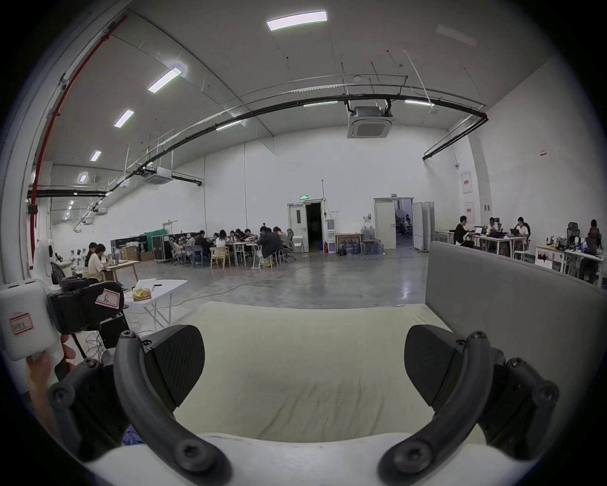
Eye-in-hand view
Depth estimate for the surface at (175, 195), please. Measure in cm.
Its depth is about 828 centimeters.

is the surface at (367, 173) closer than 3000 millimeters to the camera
No

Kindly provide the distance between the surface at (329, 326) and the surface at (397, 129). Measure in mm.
They're about 8557 millimeters apart.

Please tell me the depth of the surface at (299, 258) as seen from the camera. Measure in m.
6.57 meters.

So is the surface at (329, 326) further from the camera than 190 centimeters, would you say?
No

